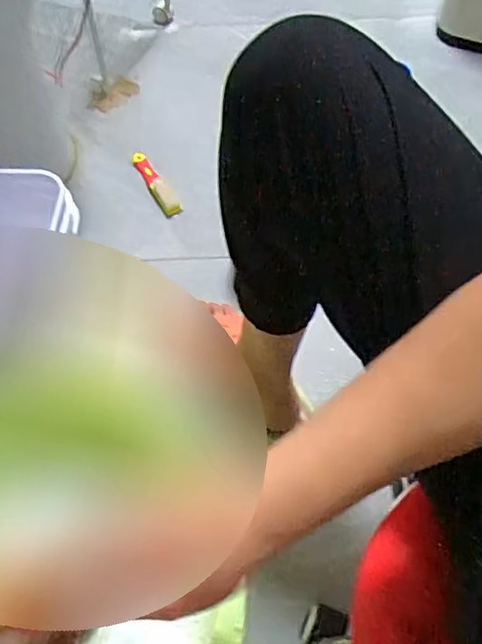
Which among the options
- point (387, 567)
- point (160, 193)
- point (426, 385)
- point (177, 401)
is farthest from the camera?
point (160, 193)

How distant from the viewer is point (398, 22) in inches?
45.60

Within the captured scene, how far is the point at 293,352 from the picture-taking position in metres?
0.672

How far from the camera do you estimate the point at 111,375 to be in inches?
30.89

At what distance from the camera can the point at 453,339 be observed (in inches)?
11.95

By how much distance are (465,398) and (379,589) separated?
236 millimetres

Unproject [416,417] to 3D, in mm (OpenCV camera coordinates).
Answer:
(94, 51, 306)

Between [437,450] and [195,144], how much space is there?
2.766ft

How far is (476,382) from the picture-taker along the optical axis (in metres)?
0.297

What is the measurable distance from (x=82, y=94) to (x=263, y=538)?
933 mm

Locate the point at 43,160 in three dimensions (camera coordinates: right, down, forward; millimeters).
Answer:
(-331, -270, 920)

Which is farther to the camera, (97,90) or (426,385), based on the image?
(97,90)

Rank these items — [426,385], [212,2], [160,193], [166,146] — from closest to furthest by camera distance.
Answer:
[426,385], [160,193], [166,146], [212,2]

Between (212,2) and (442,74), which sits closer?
(442,74)

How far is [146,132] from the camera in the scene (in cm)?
104.6

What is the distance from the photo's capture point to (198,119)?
1033mm

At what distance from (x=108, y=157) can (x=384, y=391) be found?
2.672 ft

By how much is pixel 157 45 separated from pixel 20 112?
399 mm

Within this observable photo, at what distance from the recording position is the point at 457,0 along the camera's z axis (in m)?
1.029

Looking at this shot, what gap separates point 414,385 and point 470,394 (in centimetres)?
2.8

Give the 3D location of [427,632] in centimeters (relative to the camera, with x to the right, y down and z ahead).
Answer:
(13.5, 22.5, 41.3)

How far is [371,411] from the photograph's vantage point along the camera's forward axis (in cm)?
31.4
